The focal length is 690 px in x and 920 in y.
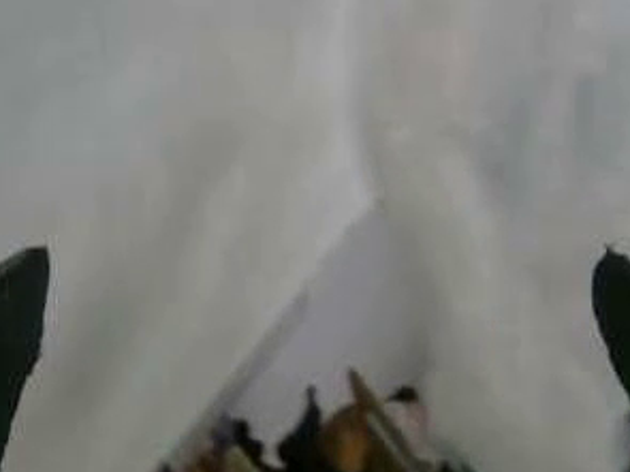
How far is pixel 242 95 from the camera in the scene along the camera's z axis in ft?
1.82

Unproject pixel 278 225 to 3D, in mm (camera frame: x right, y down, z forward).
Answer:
(-39, -7, 684)

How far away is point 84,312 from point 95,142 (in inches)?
4.73

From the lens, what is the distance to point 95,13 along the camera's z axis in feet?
1.38

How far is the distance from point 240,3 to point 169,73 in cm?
6.6

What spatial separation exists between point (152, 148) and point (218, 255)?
143 millimetres

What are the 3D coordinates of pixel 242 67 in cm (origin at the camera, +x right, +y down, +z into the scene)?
(-5.9, -9.7, 54.1)

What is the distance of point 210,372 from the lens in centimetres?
71.5

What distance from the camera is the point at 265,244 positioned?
0.69 m

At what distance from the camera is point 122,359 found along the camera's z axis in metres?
0.60

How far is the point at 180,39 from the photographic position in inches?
18.99

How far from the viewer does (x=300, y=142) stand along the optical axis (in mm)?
644

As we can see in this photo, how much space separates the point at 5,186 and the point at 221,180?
19.8 centimetres

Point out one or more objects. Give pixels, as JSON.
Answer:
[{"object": "bag", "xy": [607, 118]}]

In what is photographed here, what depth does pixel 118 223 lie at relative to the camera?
519 millimetres
